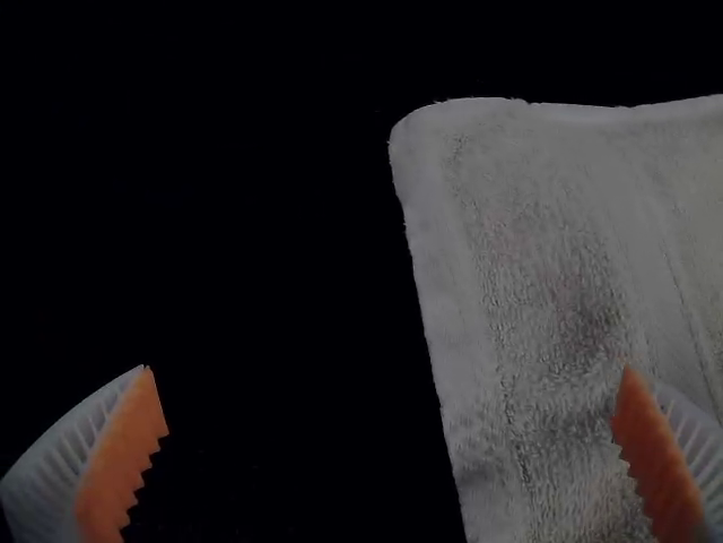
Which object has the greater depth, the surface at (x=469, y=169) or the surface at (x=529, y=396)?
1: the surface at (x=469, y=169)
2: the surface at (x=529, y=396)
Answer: 1
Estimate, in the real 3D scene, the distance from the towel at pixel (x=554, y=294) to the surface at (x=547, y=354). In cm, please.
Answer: 1.9 cm.
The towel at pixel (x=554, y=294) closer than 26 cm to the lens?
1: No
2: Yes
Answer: 2
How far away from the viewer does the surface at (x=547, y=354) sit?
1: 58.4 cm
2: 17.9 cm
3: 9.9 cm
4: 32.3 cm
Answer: 2
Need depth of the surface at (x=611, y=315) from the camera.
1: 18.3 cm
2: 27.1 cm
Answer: 1
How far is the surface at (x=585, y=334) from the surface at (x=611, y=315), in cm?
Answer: 1.1 cm.
